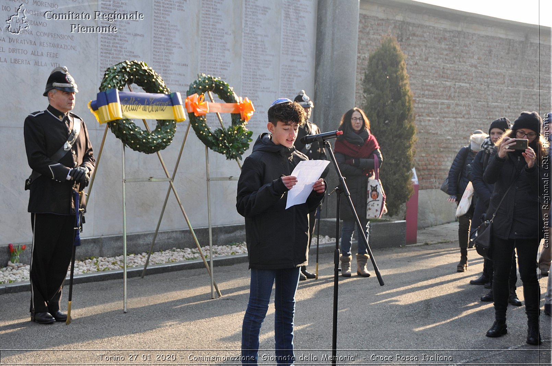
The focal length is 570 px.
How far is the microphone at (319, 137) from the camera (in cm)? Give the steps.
Edges: (300, 140), (342, 133)
Real span across the view ≈ 29.8 cm
Apparent span = sqrt((342 - 300)^2 + (140 - 133)^2) = 43 px
Depth = focal length * real span / apparent span = 570 * 29.8 / 43 = 395.0 cm
